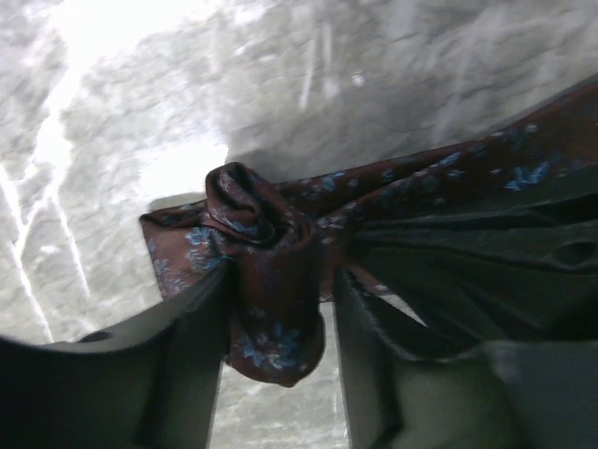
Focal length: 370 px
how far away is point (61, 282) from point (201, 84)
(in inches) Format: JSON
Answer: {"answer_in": 5.0}
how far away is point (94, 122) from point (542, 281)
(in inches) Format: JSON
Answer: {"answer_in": 6.2}
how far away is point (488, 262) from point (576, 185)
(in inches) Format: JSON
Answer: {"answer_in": 1.4}
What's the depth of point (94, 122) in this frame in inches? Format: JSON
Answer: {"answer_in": 5.5}
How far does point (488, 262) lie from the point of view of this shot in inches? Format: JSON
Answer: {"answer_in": 3.9}
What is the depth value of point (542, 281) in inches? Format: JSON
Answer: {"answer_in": 3.5}
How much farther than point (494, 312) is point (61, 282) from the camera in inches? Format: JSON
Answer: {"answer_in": 2.9}
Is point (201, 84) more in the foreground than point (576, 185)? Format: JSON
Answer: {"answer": false}
